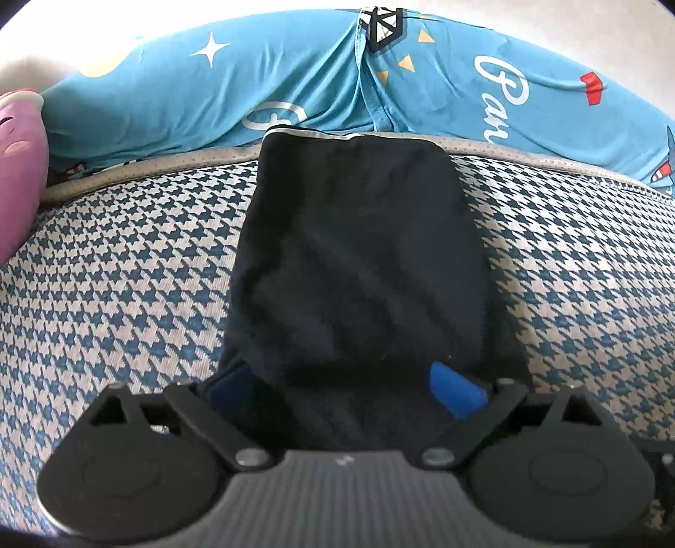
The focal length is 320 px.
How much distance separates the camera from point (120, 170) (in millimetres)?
309

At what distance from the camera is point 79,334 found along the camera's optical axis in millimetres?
186

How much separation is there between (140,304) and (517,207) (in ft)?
1.148

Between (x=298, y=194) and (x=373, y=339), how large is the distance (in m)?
0.126

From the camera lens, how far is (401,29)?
27.0 cm

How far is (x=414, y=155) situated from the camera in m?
0.270

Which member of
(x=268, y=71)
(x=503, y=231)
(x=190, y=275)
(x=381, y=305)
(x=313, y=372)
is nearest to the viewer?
(x=313, y=372)

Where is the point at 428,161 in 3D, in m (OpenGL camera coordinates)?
(0.077, 0.119, -0.265)

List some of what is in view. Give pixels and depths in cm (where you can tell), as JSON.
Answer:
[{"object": "black garment", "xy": [359, 270], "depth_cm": 20.5}, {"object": "pink plush toy", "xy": [17, 169]}, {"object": "houndstooth bed cover", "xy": [127, 261], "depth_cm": 23.0}, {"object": "blue printed duvet", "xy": [253, 84], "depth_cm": 29.8}]

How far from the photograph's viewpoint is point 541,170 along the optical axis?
0.336 m

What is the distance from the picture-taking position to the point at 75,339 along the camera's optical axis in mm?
183

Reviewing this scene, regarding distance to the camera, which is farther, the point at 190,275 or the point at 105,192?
the point at 105,192

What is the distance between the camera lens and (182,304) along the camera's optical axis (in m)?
0.207

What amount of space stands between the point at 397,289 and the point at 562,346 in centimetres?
13.4

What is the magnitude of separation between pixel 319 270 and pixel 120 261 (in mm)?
189

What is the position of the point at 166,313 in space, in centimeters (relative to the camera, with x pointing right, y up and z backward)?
(-13.0, -1.6, -20.2)

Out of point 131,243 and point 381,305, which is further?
point 131,243

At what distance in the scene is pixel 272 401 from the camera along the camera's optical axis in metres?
0.157
